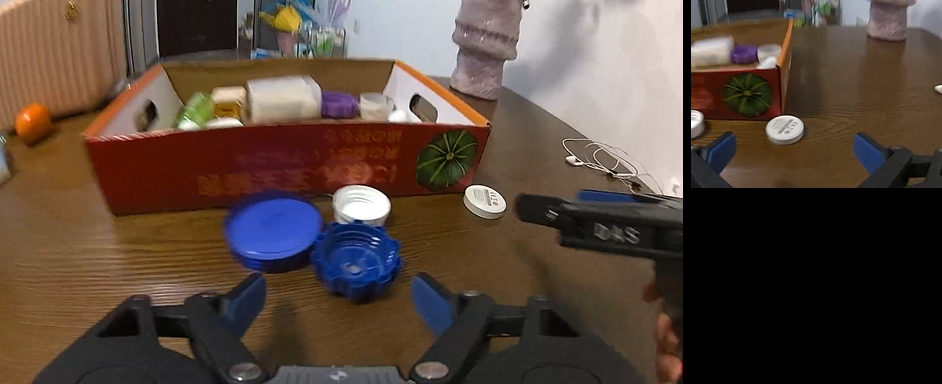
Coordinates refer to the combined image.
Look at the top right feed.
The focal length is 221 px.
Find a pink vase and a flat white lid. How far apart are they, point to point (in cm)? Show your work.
Pink vase: at (890, 0), depth ≈ 44.4 cm
Flat white lid: at (785, 130), depth ≈ 23.2 cm
Difference in the image plane ≈ 33.0 cm
Depth difference = 44.4 − 23.2 = 21.2 cm
Total distance = √(difference in the image plane² + depth difference²) = √(33.0² + 21.2²) = 39.2 cm
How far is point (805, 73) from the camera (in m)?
0.369
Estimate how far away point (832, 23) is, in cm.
205.1
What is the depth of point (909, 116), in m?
0.250
